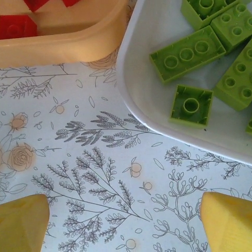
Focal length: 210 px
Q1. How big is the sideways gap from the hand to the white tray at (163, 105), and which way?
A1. 40 mm to the right

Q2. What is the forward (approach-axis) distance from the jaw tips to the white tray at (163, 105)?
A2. roughly 120 mm

